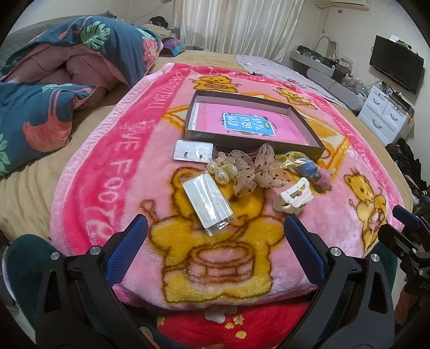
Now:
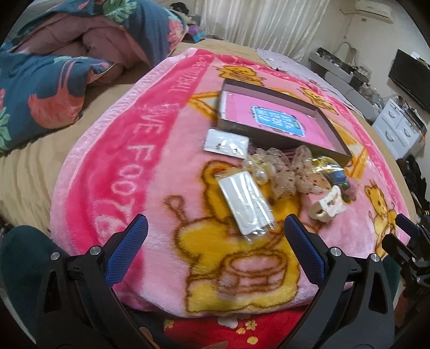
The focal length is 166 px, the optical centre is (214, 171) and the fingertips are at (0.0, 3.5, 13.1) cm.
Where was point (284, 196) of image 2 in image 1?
[243, 192]
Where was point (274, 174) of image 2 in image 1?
[236, 173]
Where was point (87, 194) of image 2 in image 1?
[79, 204]
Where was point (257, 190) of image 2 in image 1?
[216, 189]
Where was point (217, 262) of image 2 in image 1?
[185, 254]
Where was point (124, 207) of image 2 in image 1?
[108, 212]
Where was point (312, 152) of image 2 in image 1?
[276, 149]
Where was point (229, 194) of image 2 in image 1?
[191, 195]
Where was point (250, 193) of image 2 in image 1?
[210, 192]
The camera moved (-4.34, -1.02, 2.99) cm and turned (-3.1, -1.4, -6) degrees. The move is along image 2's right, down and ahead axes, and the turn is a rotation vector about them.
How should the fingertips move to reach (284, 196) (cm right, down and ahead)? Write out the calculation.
In image 1: (243, 192)
Lens distortion: too large to triangulate
Depth ≈ 18.5 cm
Right of the camera ≈ 8.3 cm
Down from the camera ≈ 3.1 cm
From the fingertips = (right, down, depth) − fingertips = (8.3, 3.1, 18.5) − (0.0, 3.5, 13.1) = (8.3, -0.4, 5.4) cm
Would closing now pinch that exact spot? no
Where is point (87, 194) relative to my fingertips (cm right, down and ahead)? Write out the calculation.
In image 1: (79, 204)
Lens distortion: significant, but it mostly cancels in the depth
With the camera's turn undone = (79, 204) rotated by (3.1, 1.4, 6) degrees = (84, 181)
Disparity in y = 181 − 194 = -13 px
Pixels from centre = 181 − 171 = 10 px
Depth = (focal length × move down − pixels from centre × move ahead) / disparity = (166 × (-1.02) − 10 × 2.99) / (-13) = (-169.32 − 29.9) / (-13) = -199.22 / (-13) = 15.3 cm
Right of the camera ≈ -15.1 cm
Down from the camera ≈ 2.8 cm
From the fingertips = (right, down, depth) − fingertips = (-15.1, 2.8, 15.3) − (0.0, 3.5, 13.1) = (-15.1, -0.7, 2.2) cm
Would closing now pinch that exact spot? no
